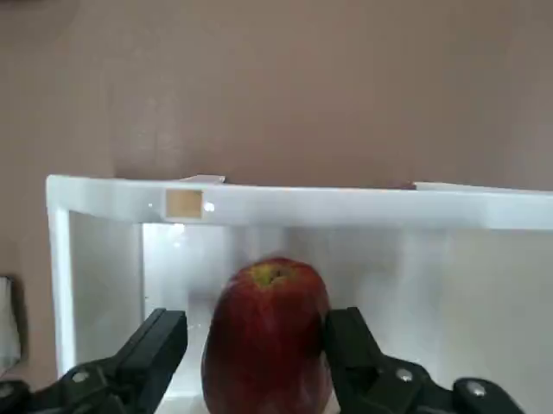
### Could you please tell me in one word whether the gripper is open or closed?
Open

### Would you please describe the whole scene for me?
A dark red fruit that looks like an apple sits between two black gripper fingers, in front of the inside of a white, box-like container. Behind the container is a plain brown surface, and part of a pale object shows at the left edge.

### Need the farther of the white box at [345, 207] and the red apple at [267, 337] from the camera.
the red apple

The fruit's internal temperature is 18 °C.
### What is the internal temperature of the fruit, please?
The fruit's internal temperature is 18 °C.

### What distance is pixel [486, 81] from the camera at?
21.1 centimeters

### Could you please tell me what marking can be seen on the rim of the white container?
There is a small tan rectangular patch on the rim.

